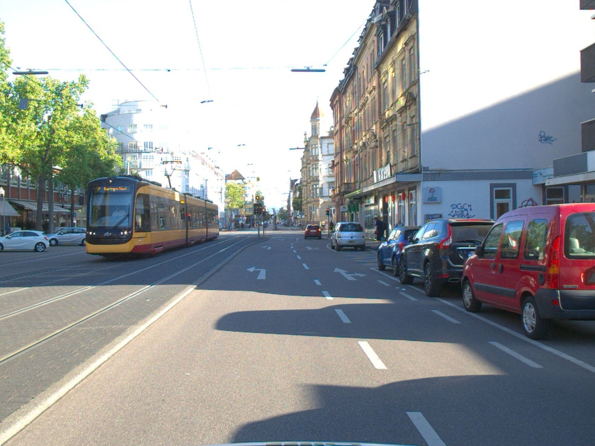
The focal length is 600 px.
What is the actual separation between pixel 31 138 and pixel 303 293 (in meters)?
43.8

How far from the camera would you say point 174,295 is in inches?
532

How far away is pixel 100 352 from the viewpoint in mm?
7685

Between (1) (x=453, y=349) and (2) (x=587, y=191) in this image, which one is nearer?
(1) (x=453, y=349)

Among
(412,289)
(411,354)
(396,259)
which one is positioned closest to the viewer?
(411,354)

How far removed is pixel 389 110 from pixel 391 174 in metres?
6.31

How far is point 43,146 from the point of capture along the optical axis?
5367 centimetres

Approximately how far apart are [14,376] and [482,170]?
1176 inches

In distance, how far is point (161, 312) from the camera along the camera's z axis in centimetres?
1097

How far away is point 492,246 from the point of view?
1005 cm

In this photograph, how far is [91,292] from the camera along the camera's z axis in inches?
580

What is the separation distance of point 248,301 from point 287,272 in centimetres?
736

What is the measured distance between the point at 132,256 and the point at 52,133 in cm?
3390

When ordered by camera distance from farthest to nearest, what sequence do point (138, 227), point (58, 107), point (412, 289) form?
point (58, 107)
point (138, 227)
point (412, 289)

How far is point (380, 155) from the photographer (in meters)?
45.3

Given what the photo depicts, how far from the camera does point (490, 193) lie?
33.1 metres

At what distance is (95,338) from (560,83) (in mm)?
31419

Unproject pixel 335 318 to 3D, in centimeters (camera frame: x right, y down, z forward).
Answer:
(67, 160, 1060)

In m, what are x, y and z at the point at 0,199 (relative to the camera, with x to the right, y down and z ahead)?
(-27.42, -2.09, 54.66)

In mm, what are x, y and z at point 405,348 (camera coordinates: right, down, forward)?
(1428, 1592, 8020)

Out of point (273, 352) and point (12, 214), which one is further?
point (12, 214)

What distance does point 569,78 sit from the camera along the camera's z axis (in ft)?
109

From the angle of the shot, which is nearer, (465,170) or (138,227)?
(138,227)
